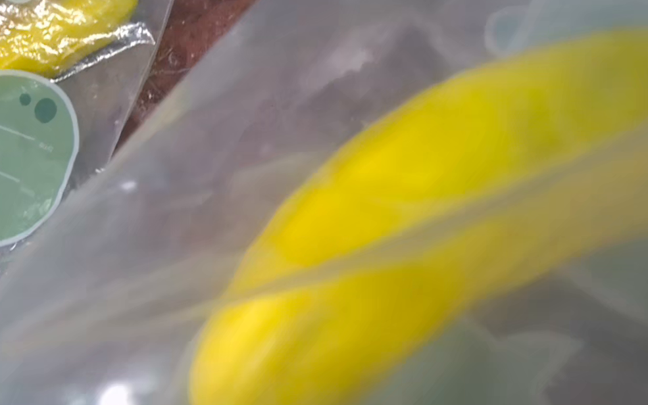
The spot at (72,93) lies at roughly 10.1 in from the camera.
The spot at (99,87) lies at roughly 10.1 in from the camera.
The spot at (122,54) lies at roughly 10.2 in from the camera.
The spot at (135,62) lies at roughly 10.2 in from the camera.
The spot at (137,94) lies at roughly 9.9 in from the camera.
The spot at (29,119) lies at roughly 10.0 in from the camera.
